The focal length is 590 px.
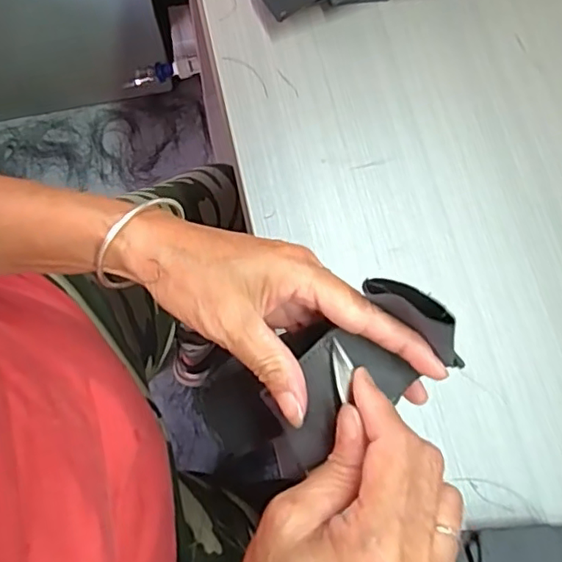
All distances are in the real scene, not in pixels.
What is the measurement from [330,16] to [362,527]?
38.5cm

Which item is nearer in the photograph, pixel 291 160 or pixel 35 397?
pixel 35 397

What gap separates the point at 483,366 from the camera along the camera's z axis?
16.23 inches

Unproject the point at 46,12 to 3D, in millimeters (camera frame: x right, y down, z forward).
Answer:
(-400, -464, 934)

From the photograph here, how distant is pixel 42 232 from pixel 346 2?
1.020 feet

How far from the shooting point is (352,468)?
0.266 metres

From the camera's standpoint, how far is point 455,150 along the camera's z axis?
1.457 ft

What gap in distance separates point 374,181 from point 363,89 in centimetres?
7.6

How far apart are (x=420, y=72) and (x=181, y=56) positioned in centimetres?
70.3

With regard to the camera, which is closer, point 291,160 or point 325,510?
point 325,510

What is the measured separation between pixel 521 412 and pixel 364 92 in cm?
25.6

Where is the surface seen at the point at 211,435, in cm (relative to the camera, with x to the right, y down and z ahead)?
(-12.8, 27.1, 112.3)

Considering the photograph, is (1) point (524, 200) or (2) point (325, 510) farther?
(1) point (524, 200)

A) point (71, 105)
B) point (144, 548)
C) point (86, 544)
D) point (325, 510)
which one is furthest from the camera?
point (71, 105)

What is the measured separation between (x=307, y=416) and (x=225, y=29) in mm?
320

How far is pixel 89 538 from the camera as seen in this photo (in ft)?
1.031

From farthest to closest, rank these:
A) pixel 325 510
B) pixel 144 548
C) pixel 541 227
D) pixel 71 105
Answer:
pixel 71 105 > pixel 541 227 > pixel 144 548 > pixel 325 510

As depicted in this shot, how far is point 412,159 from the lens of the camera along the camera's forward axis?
439 mm

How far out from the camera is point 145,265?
283mm

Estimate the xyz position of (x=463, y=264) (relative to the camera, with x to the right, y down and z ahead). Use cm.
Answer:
(13.1, -1.6, 42.8)

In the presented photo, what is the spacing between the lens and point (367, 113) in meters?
0.445

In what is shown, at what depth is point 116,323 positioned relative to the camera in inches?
20.37

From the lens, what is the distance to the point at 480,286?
16.69 inches
